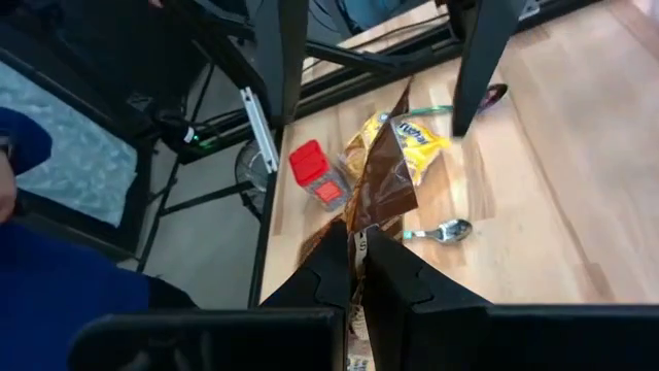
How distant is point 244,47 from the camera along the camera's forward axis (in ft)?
1.756

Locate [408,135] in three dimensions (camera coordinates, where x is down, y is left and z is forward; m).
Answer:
(-0.062, -0.104, 0.433)

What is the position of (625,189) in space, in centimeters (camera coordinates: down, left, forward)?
(0.5, -28.4, 31.6)

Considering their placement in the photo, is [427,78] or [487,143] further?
[427,78]

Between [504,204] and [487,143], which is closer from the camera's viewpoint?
[504,204]

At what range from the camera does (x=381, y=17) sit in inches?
69.41

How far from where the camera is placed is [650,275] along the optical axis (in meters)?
0.275

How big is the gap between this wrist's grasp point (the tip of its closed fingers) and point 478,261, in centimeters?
28.6

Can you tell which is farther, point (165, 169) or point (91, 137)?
point (165, 169)

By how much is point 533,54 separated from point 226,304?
151.6 cm

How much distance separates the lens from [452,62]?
51.8 centimetres

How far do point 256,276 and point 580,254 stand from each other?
38.5 cm

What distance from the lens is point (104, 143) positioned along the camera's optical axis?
227.2 cm

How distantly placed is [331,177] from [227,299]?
1335mm

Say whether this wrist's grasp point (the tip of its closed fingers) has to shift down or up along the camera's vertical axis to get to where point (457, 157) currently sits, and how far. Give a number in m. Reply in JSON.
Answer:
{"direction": "up", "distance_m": 0.052}

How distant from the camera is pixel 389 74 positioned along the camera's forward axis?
550 mm

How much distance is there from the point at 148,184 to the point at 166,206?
0.360 m

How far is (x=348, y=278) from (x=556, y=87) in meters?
0.457

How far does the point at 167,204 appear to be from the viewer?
2281 millimetres

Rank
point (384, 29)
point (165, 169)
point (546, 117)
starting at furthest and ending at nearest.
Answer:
point (165, 169)
point (384, 29)
point (546, 117)

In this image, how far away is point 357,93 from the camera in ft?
1.914

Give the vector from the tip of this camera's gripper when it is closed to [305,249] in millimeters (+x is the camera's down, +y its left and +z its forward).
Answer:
(73, 41, 354)

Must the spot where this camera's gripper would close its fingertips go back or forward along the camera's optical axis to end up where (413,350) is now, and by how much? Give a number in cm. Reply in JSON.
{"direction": "back", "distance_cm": 4.8}

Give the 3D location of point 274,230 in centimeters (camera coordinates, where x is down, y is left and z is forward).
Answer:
(7.1, 8.1, 51.4)

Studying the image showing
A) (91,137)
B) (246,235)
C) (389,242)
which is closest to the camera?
(389,242)

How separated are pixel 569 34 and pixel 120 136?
8.965ft

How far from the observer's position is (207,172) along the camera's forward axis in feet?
7.386
